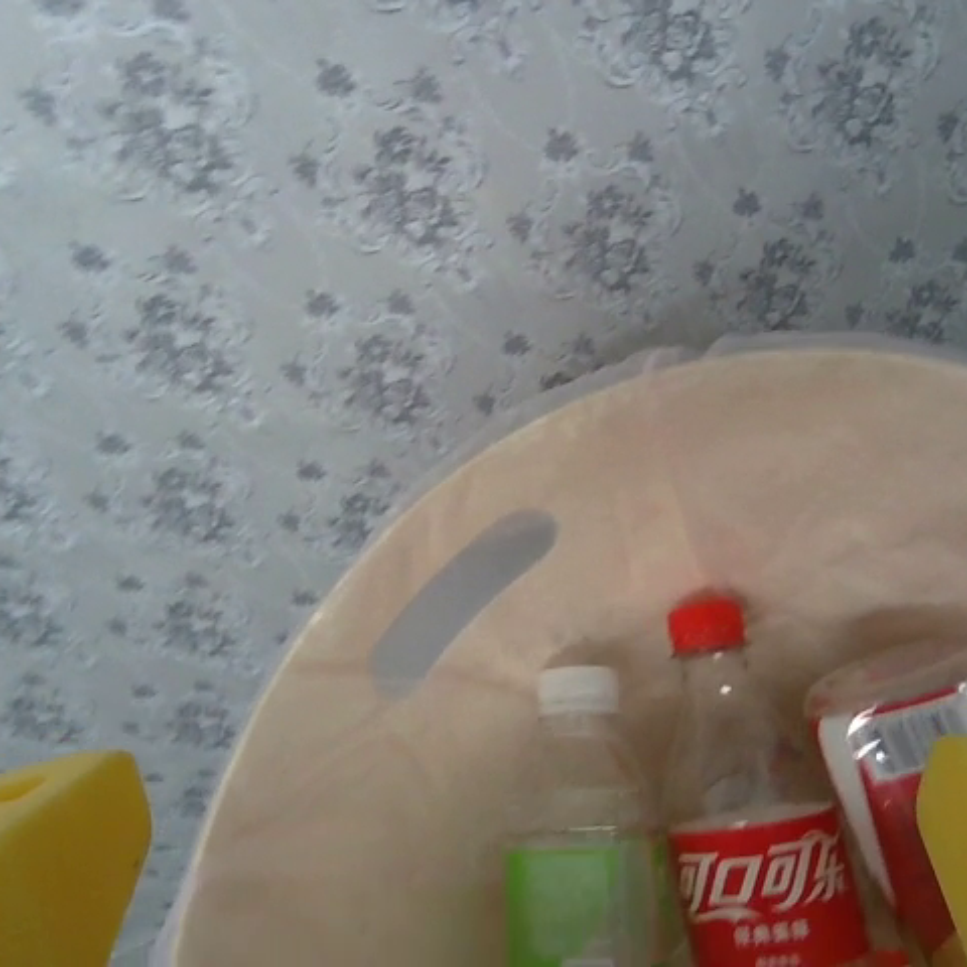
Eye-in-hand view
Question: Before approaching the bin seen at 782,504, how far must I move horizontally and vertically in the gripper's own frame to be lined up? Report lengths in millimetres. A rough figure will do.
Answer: To center the bin seen at 782,504 on the tool axis, the gripper moves 89 mm right and 51 mm down.

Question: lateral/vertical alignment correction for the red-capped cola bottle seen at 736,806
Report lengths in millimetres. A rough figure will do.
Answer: 74 mm right and 148 mm down, roughly.

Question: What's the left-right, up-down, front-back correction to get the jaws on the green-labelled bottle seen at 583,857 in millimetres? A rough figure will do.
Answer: Roughly 20 mm right, 163 mm down and 123 mm forward.

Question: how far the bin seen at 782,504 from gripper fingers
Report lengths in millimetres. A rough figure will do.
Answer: That's about 202 mm.

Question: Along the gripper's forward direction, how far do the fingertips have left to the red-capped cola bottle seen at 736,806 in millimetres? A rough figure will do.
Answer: About 131 mm.

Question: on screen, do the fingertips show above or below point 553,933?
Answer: In the image, the fingertips are above point 553,933.

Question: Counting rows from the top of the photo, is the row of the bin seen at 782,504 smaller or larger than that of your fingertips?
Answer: The row number is smaller for the bin seen at 782,504.

